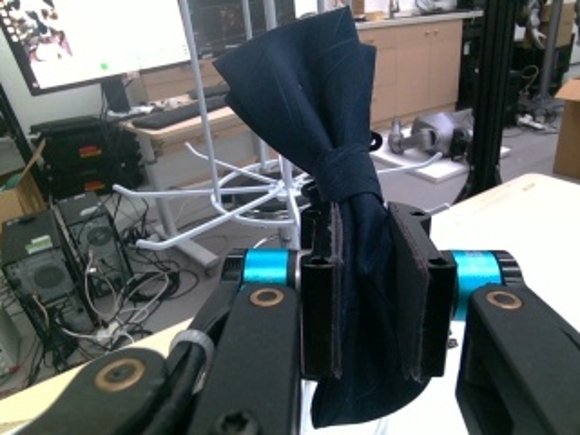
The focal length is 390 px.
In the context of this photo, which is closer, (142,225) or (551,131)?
(142,225)

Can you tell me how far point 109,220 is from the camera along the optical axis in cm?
156.6

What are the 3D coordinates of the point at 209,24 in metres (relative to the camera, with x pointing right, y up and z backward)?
(-0.341, 0.825, -1.711)

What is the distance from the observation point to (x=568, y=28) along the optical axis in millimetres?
3144

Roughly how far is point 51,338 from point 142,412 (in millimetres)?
1539

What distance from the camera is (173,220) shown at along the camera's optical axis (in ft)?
6.18

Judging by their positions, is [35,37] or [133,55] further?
[133,55]

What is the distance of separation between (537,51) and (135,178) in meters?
3.44

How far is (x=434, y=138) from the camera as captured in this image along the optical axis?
2.44 meters

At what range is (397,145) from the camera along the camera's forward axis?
2.67 m

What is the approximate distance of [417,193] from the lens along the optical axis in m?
2.16

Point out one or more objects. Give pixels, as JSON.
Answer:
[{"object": "white wire display rack", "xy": [240, 185]}, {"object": "dark navy bow tie", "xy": [319, 100]}]

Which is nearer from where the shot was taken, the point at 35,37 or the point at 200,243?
the point at 35,37

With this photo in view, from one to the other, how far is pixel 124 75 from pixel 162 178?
0.46m

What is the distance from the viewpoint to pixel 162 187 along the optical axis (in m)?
1.81

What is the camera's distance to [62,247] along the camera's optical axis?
4.442 feet

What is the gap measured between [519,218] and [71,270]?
1.36m

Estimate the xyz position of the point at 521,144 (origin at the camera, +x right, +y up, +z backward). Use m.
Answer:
(1.668, 0.531, -2.695)
